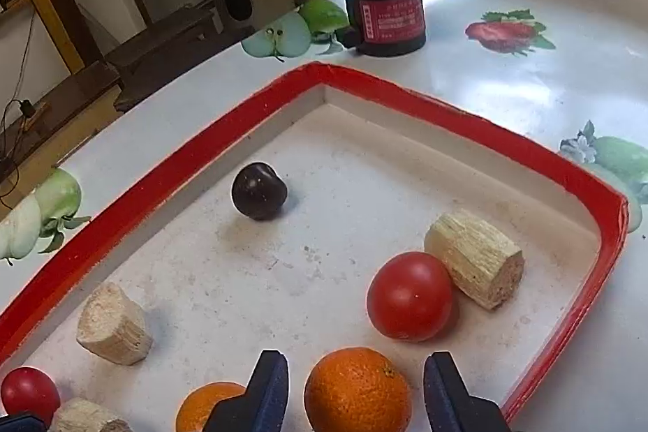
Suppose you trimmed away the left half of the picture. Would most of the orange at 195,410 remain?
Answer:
No
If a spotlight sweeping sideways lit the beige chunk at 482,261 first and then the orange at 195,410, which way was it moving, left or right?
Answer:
Left
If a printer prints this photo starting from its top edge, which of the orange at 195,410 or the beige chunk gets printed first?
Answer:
The beige chunk
